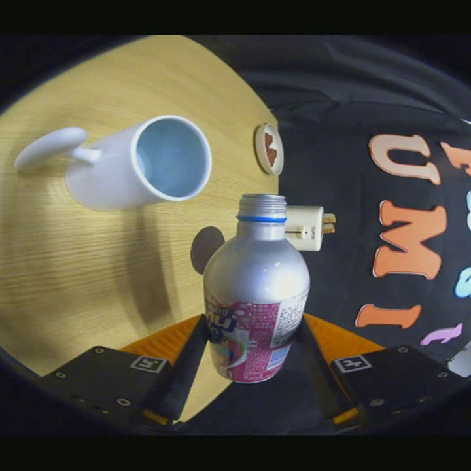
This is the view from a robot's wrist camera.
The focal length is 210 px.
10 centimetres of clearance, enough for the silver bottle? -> yes
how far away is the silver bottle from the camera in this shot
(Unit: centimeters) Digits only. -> 10.5
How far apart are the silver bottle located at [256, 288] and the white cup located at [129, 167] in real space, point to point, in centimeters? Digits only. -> 10.6
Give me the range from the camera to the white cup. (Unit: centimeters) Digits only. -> 10.2
